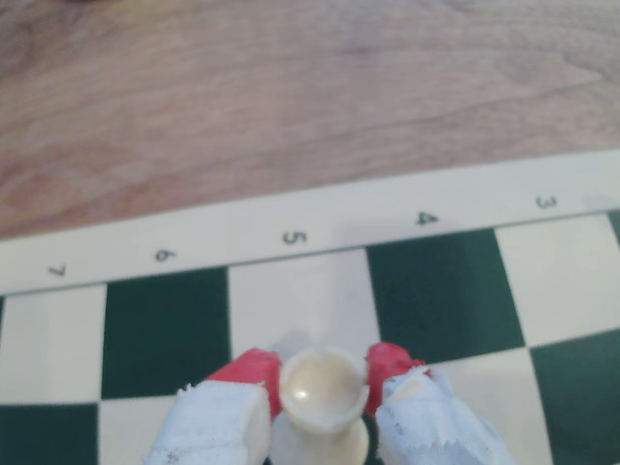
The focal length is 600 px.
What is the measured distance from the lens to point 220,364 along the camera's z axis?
0.147 metres

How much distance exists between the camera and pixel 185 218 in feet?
0.574

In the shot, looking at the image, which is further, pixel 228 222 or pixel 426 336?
pixel 228 222

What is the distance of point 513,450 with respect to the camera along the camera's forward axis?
0.413ft

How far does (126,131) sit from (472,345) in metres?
0.137

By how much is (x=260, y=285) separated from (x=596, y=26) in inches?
6.98

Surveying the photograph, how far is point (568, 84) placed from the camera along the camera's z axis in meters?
0.193

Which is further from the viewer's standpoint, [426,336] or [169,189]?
[169,189]

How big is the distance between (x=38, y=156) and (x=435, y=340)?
0.154 m

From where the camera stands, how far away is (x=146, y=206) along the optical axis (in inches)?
7.10

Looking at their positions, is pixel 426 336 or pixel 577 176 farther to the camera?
pixel 577 176

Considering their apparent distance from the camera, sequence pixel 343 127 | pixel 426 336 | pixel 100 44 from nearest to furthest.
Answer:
pixel 426 336 → pixel 343 127 → pixel 100 44

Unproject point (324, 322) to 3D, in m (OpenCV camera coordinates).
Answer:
(0.004, 0.023, 0.151)

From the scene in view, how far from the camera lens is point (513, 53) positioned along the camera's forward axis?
204mm

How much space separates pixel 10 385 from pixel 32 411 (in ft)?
0.040

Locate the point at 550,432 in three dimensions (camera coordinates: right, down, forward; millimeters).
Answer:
(58, 48, 126)

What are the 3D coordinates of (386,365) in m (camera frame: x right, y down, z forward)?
(0.014, 0.024, 0.104)

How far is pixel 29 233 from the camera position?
0.180m

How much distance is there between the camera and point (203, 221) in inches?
6.84

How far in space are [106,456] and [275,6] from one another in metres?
0.185

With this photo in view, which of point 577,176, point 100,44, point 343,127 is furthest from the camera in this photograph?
point 100,44

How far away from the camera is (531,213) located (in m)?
0.163

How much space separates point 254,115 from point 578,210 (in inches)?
4.31
